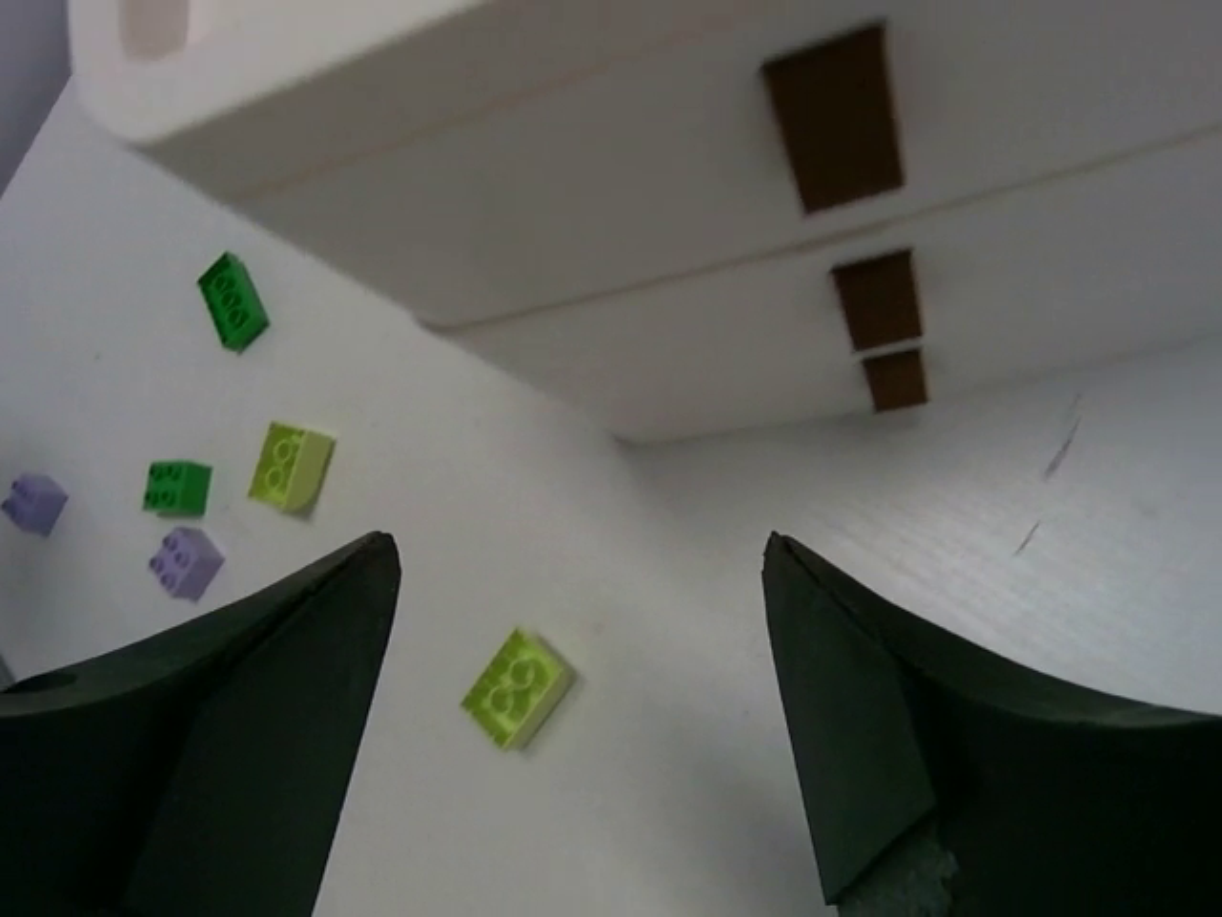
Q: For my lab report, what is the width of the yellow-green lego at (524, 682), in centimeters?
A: 3.5 cm
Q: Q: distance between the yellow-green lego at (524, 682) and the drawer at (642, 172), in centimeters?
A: 24.1 cm
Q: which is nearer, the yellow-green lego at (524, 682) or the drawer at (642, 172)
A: The drawer is closer.
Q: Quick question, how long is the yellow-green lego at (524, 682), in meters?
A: close to 0.050 m
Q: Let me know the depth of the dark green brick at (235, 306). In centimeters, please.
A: That's 48.5 cm.
